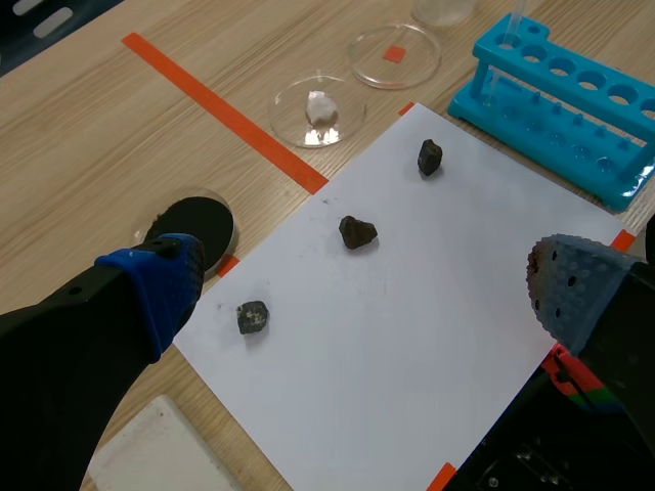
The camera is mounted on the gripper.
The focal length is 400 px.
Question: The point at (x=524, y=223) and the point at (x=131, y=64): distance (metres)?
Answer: 0.432 m

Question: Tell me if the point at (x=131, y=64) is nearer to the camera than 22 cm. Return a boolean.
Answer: false

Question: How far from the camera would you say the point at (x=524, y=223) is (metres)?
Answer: 0.309 m

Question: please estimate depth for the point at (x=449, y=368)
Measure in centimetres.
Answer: 26.8 cm

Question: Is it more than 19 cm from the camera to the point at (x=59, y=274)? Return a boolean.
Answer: true

